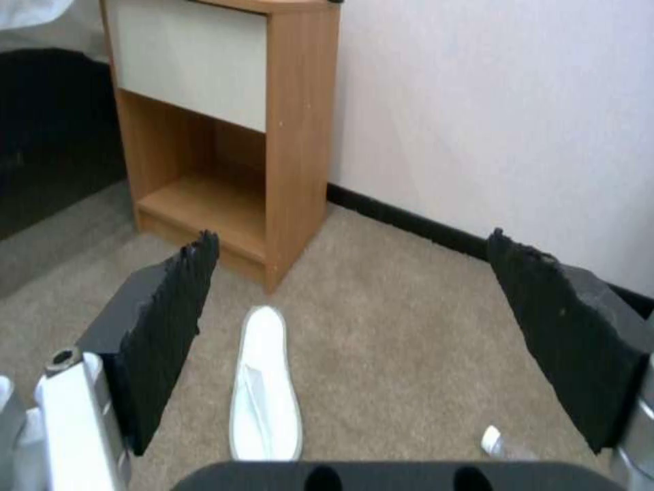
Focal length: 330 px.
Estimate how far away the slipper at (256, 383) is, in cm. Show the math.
Physical span ≈ 9.4 cm
Endpoints: (234, 383), (291, 383)
Apparent span = 291 − 234 = 57 px
Depth = focal length × physical span / apparent span = 330 × 9.4 / 57 = 54.4 cm
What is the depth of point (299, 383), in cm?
58.3
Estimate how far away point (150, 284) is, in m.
0.09
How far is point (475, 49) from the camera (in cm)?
76.4
